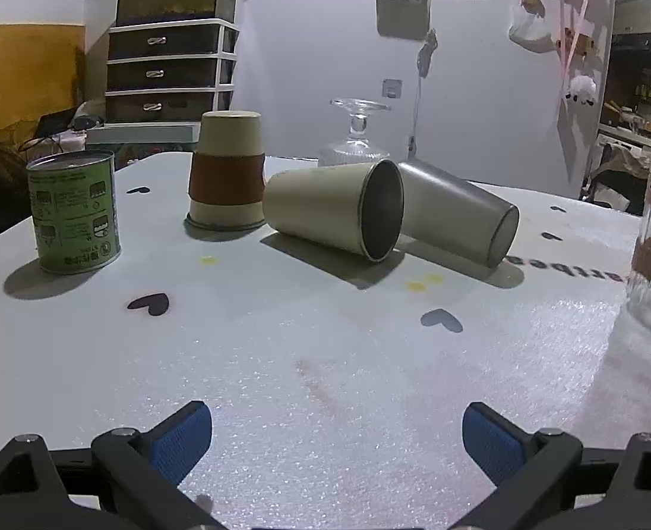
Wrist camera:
**Find a cream cup. Give the pixel, then the depth in cm. Format: JSON**
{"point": [335, 210], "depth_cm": 32.7}

**Is the camera more than 50 cm away from the upside-down paper cup? Format: JSON**
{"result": false}

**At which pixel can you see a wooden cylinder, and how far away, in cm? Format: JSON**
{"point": null, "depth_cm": null}

**Report the depth value at the green can. (in cm) Format: JSON**
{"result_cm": 28.4}

**Tell me the distance from the camera to point (388, 219). (in cm) Format: JSON**
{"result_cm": 37.5}

**At which pixel can you see a grey cup, and how far away, in cm? Format: JSON**
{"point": [457, 222], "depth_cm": 35.8}

